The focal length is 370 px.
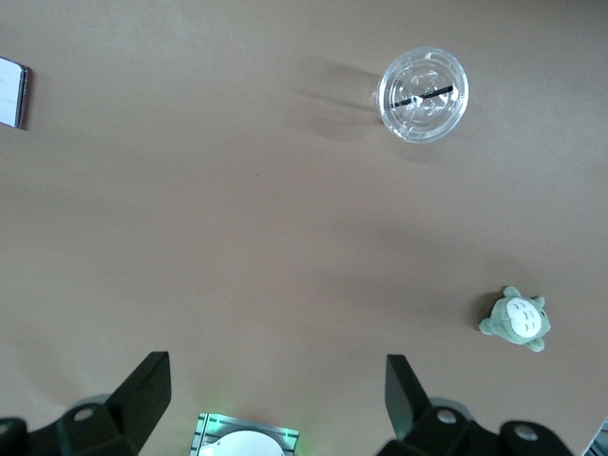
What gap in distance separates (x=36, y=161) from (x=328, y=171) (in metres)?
0.431

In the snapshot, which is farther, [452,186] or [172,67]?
[452,186]

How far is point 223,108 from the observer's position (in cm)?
52.2

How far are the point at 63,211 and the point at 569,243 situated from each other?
0.808m

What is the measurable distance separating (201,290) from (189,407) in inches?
9.47

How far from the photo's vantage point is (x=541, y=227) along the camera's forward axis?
1.933 ft

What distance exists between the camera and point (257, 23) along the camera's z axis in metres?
0.493

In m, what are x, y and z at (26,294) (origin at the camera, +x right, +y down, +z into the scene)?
(-0.460, 0.107, 0.597)

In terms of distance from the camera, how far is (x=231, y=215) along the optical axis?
1.862 feet

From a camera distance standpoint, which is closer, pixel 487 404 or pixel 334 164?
pixel 334 164

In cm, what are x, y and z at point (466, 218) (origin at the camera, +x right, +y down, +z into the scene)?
(25.5, -1.7, 58.1)

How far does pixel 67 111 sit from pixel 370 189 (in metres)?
0.453

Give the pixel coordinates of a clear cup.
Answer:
[423, 94]

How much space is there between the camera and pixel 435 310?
2.055 ft

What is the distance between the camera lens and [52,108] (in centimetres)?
51.6

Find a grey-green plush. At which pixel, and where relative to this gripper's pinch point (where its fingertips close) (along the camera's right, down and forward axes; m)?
(515,320), offset (0.338, 0.083, 0.407)

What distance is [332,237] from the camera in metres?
0.583

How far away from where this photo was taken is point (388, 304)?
0.621 metres

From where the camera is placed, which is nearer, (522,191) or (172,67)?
(172,67)
